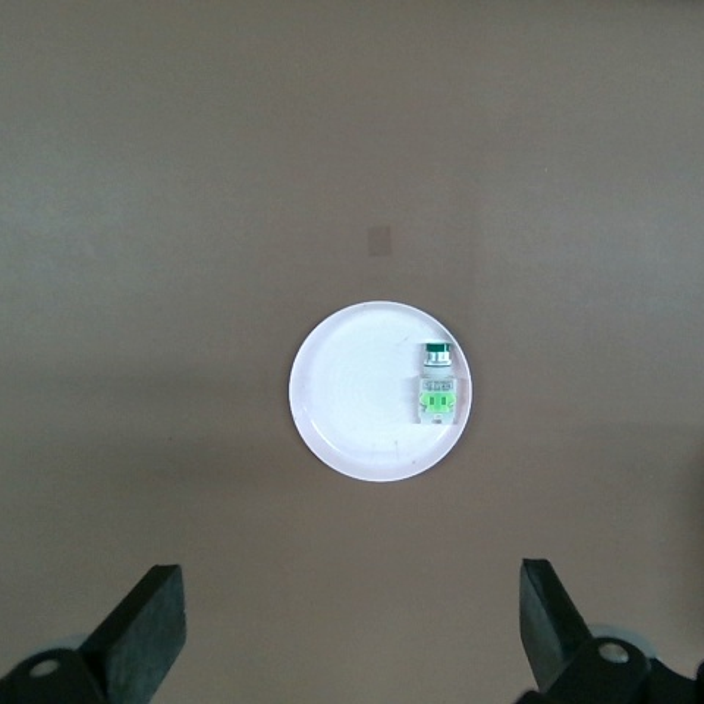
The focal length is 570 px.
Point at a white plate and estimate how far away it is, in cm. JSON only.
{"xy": [360, 363], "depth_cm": 58.7}
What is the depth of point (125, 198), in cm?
56.7
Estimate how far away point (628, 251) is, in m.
0.576
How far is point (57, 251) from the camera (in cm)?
57.2
